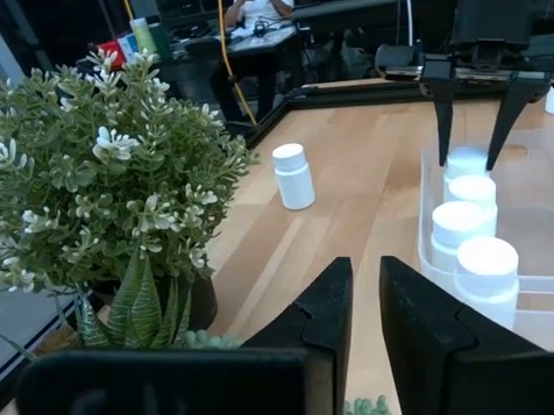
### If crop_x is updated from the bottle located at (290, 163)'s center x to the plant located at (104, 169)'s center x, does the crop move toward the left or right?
left

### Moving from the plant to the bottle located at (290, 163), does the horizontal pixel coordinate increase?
yes

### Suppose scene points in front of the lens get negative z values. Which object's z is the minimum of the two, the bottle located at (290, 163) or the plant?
the bottle

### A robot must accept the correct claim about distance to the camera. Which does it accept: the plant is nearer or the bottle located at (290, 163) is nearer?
the plant is nearer

